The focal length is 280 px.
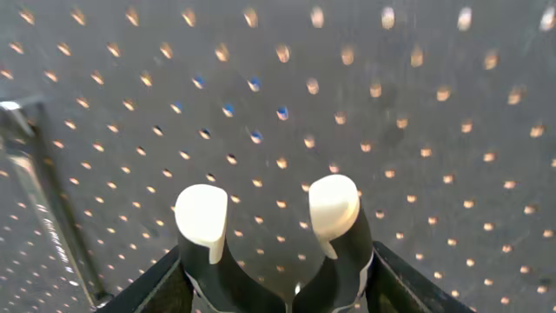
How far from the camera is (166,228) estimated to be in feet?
0.587

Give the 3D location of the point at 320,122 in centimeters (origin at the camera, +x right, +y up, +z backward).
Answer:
(2.2, 1.6, -12.8)

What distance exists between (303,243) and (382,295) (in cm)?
9.1

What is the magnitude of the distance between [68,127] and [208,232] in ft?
0.425

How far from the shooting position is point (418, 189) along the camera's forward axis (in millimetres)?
135

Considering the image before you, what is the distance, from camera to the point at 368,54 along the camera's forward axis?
0.110 m

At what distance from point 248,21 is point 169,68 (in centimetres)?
4.2

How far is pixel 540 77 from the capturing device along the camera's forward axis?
104mm

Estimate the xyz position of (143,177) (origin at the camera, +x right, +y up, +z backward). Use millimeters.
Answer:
(-74, -12, -162)

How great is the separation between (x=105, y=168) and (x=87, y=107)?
3.7 cm

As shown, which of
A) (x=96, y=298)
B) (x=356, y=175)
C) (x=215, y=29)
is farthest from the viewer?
(x=96, y=298)

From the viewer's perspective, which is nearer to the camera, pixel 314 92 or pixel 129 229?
pixel 314 92

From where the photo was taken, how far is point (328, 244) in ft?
0.243

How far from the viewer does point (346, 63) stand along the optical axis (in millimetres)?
113

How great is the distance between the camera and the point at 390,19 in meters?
0.103

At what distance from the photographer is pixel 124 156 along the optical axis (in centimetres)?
15.7

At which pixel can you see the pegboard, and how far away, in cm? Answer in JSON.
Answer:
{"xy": [392, 103], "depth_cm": 11.8}

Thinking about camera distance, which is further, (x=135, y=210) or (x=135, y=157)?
(x=135, y=210)
